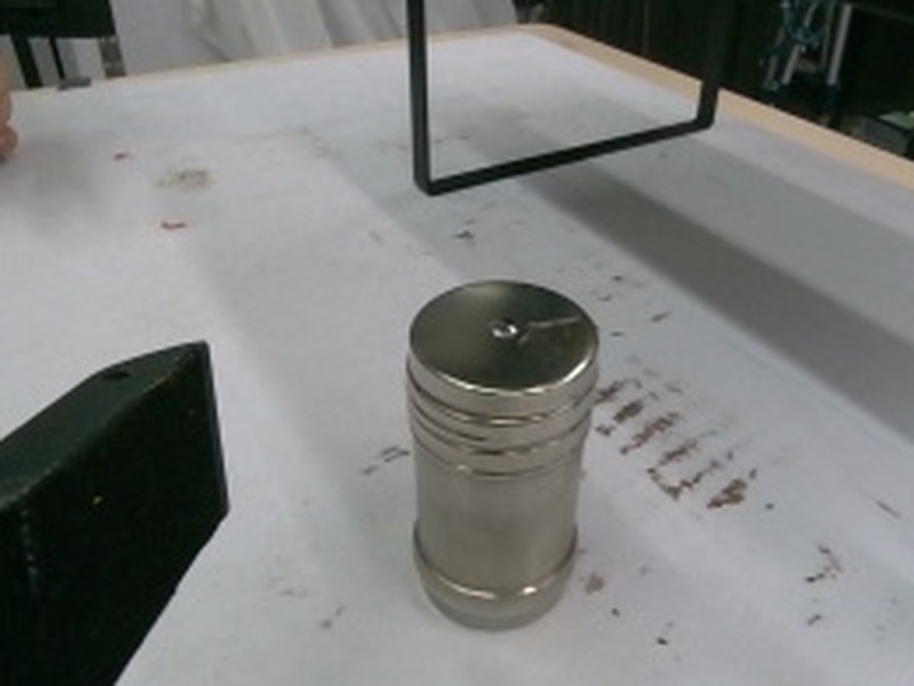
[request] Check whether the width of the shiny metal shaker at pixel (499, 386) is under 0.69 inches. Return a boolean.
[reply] false
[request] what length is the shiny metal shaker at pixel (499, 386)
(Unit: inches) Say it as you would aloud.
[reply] three inches
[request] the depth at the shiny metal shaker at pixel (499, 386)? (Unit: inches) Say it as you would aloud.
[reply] six inches
